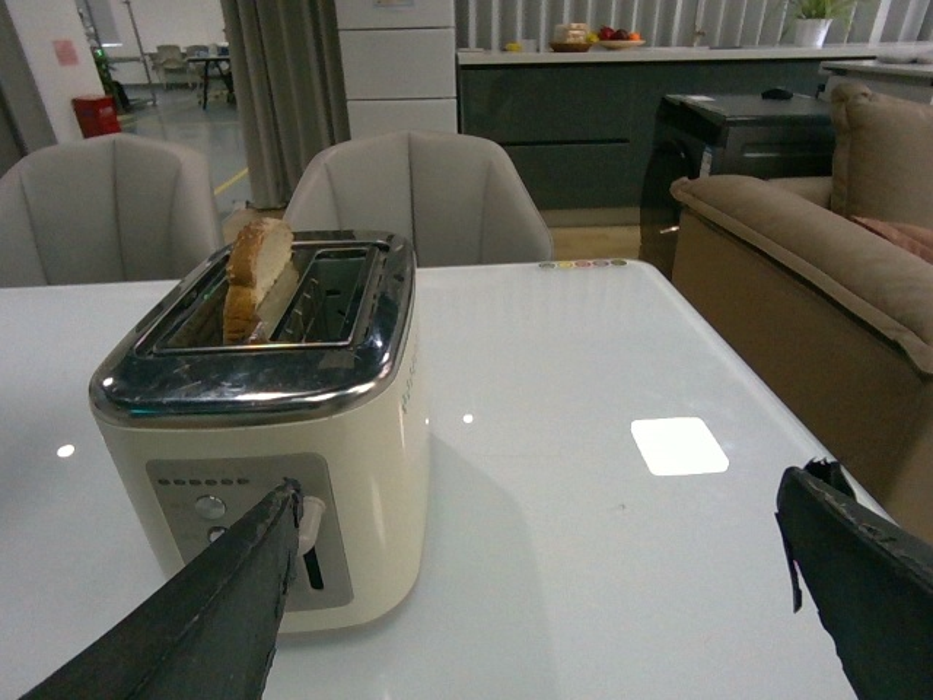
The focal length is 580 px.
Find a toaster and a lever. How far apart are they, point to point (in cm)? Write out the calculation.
Toaster: pixel (270, 423), depth ≈ 25.4 cm
Lever: pixel (309, 544), depth ≈ 25.5 cm
Gap in the image plane ≈ 5.6 cm
Depth gap = 25.5 − 25.4 = 0.1 cm
Total distance = √(gap in the image plane² + depth gap²) = √(5.6² + 0.1²) = 5.6 cm
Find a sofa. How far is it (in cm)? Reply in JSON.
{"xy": [787, 263], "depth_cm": 124.4}
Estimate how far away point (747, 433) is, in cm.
53.1
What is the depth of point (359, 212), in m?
1.045
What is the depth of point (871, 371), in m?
1.004
